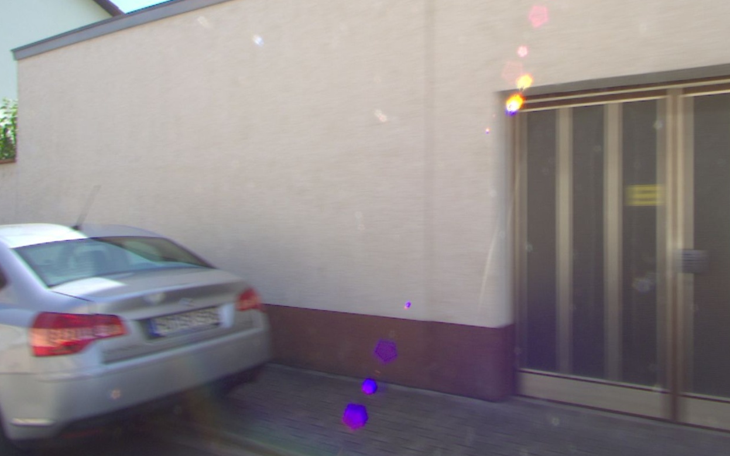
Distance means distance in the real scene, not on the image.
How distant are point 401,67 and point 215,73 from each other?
8.30 feet

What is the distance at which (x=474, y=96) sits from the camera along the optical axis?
186 inches

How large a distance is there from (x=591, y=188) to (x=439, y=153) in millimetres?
1309

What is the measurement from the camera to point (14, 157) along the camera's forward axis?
9552 millimetres

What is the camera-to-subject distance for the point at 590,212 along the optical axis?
4.30 m

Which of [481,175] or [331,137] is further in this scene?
[331,137]

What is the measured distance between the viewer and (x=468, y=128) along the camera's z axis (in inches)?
187

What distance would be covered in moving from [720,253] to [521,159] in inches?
66.0

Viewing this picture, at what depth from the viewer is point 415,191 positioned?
198 inches

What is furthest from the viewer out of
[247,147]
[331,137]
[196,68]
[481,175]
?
[196,68]

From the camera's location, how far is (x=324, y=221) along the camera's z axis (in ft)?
18.8

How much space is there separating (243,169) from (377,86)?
1.93 metres

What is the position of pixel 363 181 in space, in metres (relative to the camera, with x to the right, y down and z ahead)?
(0.00, -0.42, 5.41)

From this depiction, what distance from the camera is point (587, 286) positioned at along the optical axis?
4.37m

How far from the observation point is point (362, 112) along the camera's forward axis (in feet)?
17.7

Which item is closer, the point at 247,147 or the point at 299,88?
the point at 299,88

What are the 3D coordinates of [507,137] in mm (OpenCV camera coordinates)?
(1203, -736, 4726)

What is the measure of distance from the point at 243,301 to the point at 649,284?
9.85ft

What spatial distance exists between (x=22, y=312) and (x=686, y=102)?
4.48 m

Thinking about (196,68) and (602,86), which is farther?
(196,68)

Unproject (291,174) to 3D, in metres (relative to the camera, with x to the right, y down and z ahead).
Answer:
(-0.73, -0.53, 5.99)

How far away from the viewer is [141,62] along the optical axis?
756 centimetres

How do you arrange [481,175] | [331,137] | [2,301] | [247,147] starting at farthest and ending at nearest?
1. [247,147]
2. [331,137]
3. [481,175]
4. [2,301]
